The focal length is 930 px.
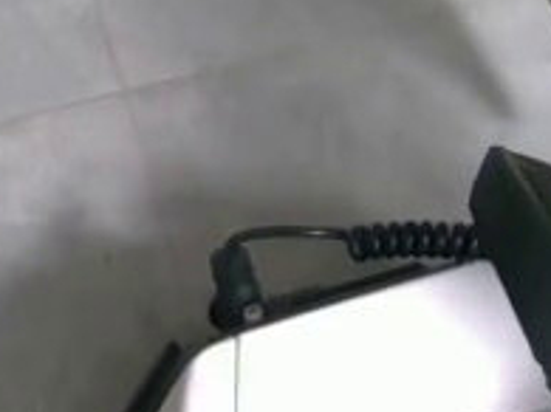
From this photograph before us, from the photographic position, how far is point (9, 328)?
72.6 cm

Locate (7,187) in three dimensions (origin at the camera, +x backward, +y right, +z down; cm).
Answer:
(-74.1, -22.4, -1.6)

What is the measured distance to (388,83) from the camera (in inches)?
33.41

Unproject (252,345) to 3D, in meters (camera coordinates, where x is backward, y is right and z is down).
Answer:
(-0.491, -0.014, 0.073)

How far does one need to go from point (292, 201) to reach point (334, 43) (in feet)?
0.484

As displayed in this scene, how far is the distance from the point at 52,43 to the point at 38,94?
47 millimetres

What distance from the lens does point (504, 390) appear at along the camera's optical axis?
20.79 inches

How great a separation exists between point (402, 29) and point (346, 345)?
43.1 centimetres

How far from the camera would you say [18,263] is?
28.94 inches

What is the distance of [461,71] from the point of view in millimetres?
869

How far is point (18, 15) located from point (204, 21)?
16.2 centimetres

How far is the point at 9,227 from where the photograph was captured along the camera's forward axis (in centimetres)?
73.7

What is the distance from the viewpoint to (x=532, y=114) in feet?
2.893

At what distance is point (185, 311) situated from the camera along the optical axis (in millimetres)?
767
